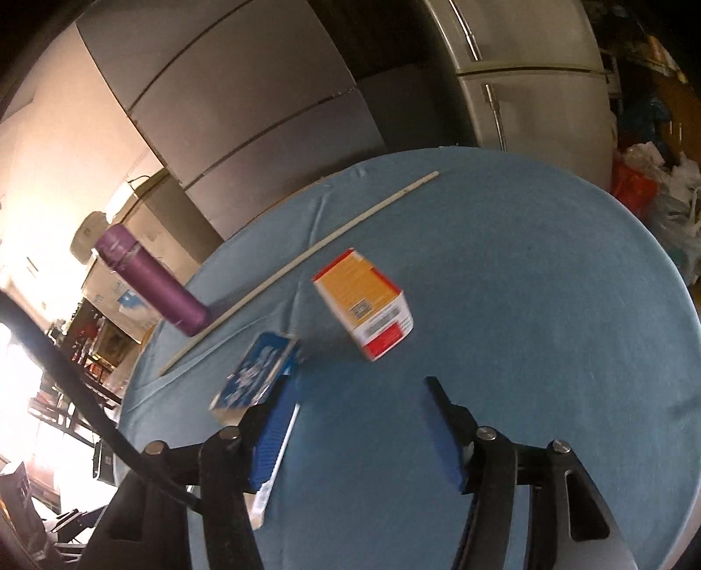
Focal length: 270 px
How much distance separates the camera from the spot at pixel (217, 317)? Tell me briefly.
0.375 m, roughly.

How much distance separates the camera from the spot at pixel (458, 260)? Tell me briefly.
0.247 m, roughly.

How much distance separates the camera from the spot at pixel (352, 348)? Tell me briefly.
0.236 m, roughly.

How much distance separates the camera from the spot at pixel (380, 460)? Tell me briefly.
0.166 m, roughly.

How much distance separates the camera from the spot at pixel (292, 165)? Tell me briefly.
0.592 m, roughly.

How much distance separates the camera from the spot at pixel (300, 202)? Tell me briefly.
0.509 m, roughly.

